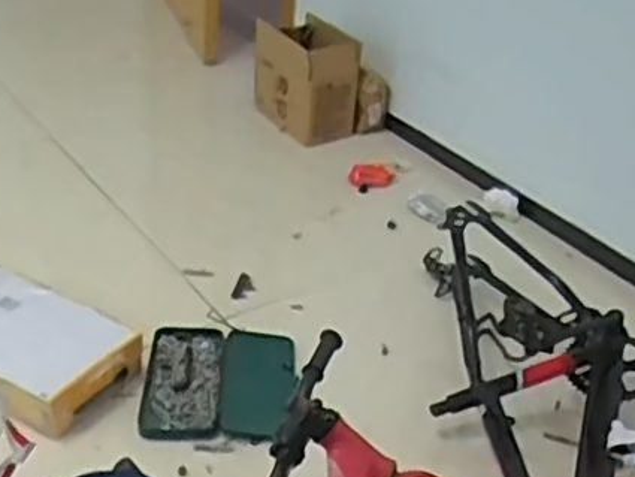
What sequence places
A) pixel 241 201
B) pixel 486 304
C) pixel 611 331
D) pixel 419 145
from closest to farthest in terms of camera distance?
pixel 611 331, pixel 486 304, pixel 241 201, pixel 419 145

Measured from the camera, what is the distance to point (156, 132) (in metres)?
2.231

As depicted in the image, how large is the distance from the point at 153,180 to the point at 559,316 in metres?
0.976

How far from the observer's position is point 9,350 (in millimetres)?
1451

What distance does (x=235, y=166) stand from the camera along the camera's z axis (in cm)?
197.6

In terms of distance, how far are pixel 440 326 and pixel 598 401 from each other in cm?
36.1

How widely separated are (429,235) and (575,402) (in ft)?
1.553

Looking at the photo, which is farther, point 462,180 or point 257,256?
point 462,180

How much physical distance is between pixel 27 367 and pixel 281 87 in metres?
1.005

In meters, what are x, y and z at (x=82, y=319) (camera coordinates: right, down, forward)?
(-0.385, 0.133, 1.468)

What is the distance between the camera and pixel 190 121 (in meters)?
2.250

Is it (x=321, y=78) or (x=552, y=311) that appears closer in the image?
(x=552, y=311)

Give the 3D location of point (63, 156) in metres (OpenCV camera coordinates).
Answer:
(-0.584, -0.189, 2.061)

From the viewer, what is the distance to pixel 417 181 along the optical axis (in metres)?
2.018

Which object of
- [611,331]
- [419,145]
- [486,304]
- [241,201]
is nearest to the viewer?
[611,331]

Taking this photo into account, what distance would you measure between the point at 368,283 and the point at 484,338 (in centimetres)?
28.1

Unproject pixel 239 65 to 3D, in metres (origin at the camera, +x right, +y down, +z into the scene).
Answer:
(-0.225, -0.503, 2.567)

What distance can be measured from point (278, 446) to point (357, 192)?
0.971 m

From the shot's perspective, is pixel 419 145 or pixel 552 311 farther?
pixel 419 145

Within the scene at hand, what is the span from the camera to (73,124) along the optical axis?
7.083ft

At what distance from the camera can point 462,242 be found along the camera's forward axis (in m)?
1.563

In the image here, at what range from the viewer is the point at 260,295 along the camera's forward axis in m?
1.701

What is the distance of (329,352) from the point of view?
125.3 centimetres
